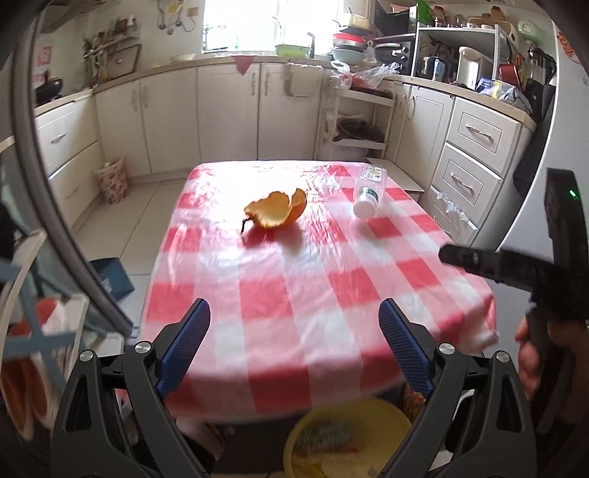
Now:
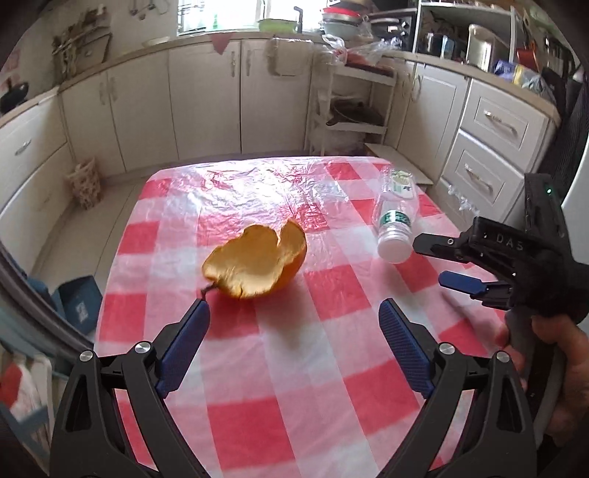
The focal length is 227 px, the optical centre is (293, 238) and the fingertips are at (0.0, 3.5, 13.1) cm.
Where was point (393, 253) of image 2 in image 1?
[363, 211]
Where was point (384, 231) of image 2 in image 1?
[357, 199]
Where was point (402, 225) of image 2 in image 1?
[370, 195]
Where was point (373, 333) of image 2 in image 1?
[348, 256]
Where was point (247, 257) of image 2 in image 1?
[271, 210]
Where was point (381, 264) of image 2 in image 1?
[357, 221]
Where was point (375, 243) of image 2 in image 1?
[353, 208]
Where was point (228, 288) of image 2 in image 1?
[259, 221]
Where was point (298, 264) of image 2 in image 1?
[302, 208]
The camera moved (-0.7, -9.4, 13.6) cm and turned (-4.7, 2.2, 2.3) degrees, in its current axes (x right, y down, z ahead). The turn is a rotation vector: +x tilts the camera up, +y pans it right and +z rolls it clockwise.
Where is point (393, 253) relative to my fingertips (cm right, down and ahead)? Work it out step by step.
In image 1: (363, 211)
Lens distortion: small
Without the rotation = (363, 211) rotated by (4.7, -2.2, -2.3) degrees = (353, 190)
Shift in y = 190 - 253 = -63 px
Pixels from centre = 190 - 238 = -48 px
Depth = (focal length · move down - pixels from centre · move ahead) / shift = (227 · (-9.4) - (-48) · 13.6) / (-63) = (-2133.8 - (-652.8)) / (-63) = -1481 / (-63) = 23.5 cm
Right of the camera ≈ 11.2 cm
Down from the camera ≈ 1.6 cm
From the fingertips = (right, down, depth) - fingertips = (11.2, 1.6, 23.5) - (0.0, 3.5, 13.1) = (11.2, -1.9, 10.4) cm
Would the fingertips close on that exact spot? no
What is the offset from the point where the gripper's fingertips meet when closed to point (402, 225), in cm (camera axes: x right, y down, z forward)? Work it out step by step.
In image 1: (370, 195)
Lens distortion: small
Without the rotation = (370, 195) rotated by (4.7, -2.2, -2.3) degrees = (360, 173)
Shift in y = 173 - 225 = -52 px
Pixels from centre = 173 - 238 = -65 px
Depth = (focal length · move down - pixels from centre · move ahead) / shift = (227 · (-9.4) - (-65) · 13.6) / (-52) = (-2133.8 - (-884)) / (-52) = -1249.8 / (-52) = 24.0 cm
Right of the camera ≈ 12.7 cm
Down from the camera ≈ -1.5 cm
From the fingertips = (right, down, depth) - fingertips = (12.7, -1.5, 24.0) - (0.0, 3.5, 13.1) = (12.7, -5.0, 10.9) cm
Would the fingertips close on that exact spot? no
